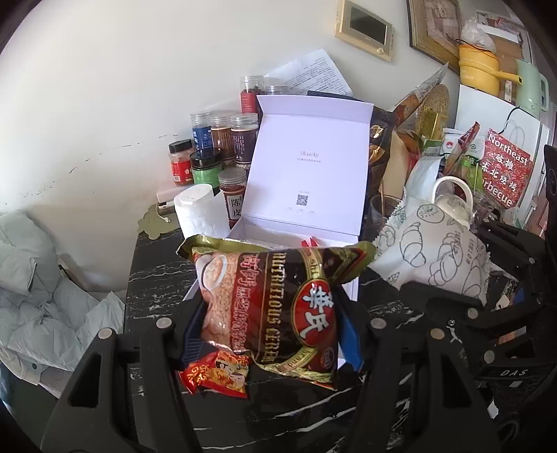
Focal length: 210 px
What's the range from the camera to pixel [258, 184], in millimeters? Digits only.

407

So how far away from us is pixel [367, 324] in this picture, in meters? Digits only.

0.072

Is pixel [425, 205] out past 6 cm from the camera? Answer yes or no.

yes

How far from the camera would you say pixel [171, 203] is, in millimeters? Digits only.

511

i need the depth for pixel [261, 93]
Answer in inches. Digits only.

17.1

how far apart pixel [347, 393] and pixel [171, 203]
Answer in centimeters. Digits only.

54.8

